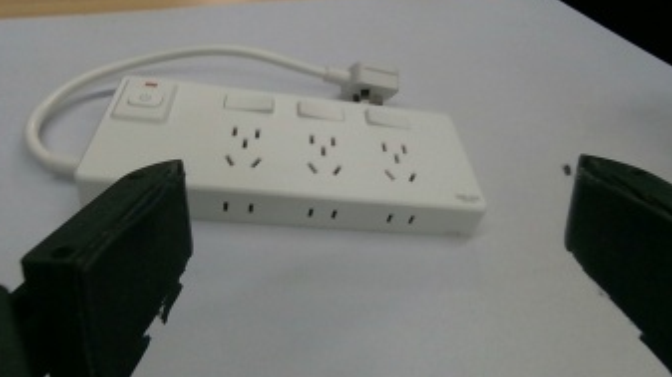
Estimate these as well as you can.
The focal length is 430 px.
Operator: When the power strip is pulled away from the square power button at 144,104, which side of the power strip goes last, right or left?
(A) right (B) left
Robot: (B)
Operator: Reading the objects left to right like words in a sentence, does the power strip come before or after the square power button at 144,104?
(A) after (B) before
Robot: (A)
